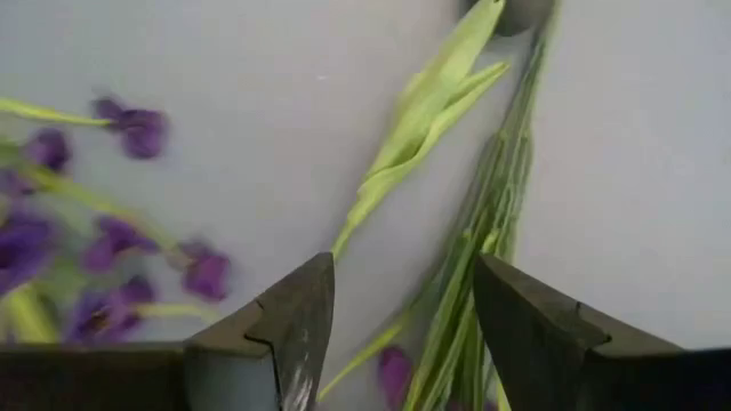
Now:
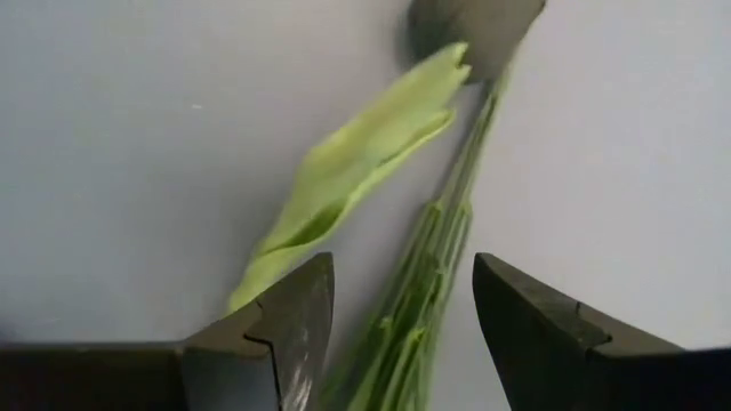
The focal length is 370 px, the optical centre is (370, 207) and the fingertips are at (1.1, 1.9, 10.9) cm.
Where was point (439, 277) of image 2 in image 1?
[508, 193]
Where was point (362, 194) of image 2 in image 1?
[439, 130]
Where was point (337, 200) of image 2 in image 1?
[422, 129]
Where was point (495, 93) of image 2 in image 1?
[543, 39]
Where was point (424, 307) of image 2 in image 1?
[496, 221]
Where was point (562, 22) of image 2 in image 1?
out of view
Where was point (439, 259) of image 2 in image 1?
[507, 179]
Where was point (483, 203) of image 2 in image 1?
[542, 130]
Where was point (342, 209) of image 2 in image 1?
[425, 137]
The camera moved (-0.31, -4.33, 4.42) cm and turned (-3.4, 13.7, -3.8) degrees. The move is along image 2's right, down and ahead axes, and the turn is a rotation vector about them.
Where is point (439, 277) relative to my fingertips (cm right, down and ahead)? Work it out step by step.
In image 1: (508, 193)
Lens distortion: small
With the camera's turn undone = (508, 193) rotated by (3.4, -13.7, 3.8) degrees = (415, 178)
Parallax in y = 178 − 277 = -99 px
Pixels from centre = 178 − 207 = -29 px
Depth = (focal length × move down − pixels from centre × move ahead) / parallax = (370 × (-4.33) − (-29) × 4.42) / (-99) = (-1602.1 − (-128.18)) / (-99) = -1473.92 / (-99) = 14.9 cm
Right of the camera = (x − centre x) × depth / focal length = (439 − 370) × 14.9 / 370 = 2.8 cm
Down from the camera = (y − centre y) × depth / focal length = (277 − 207) × 14.9 / 370 = 2.8 cm
From the fingertips = (right, down, depth) − fingertips = (2.8, 2.8, 14.9) − (1.1, 1.9, 10.9) = (1.7, 0.9, 4.0) cm
Would the fingertips close on that exact spot? no
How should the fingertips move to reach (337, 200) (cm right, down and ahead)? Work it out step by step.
In image 1: (422, 129)
Lens distortion: small
With the camera's turn undone = (422, 129) rotated by (3.4, -13.7, 3.8) degrees = (339, 107)
Parallax in y = 107 − 200 = -93 px
Pixels from centre = 107 − 207 = -100 px
Depth = (focal length × move down − pixels from centre × move ahead) / parallax = (370 × (-4.33) − (-100) × 4.42) / (-93) = (-1602.1 − (-442)) / (-93) = -1160.1 / (-93) = 12.5 cm
Right of the camera = (x − centre x) × depth / focal length = (337 − 370) × 12.5 / 370 = -1.1 cm
Down from the camera = (y − centre y) × depth / focal length = (200 − 207) × 12.5 / 370 = -0.2 cm
From the fingertips = (right, down, depth) − fingertips = (-1.1, -0.2, 12.5) − (1.1, 1.9, 10.9) = (-2.2, -2.1, 1.6) cm
Would the fingertips close on that exact spot? no
